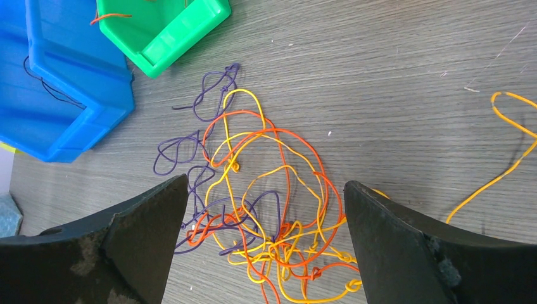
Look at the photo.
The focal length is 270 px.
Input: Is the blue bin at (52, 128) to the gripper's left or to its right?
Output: left
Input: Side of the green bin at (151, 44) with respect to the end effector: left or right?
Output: left
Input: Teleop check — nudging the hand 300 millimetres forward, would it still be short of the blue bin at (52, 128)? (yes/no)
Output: No
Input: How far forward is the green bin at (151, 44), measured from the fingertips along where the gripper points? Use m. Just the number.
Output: 0.186
